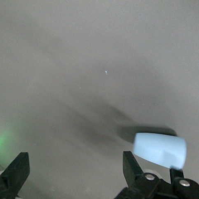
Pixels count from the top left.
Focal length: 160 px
> Which way must you shift to be aligned with the cup at (x=159, y=149): left or right?
Right
> would 400 mm of forward travel leave the gripper short of the cup at (x=159, y=149)
No
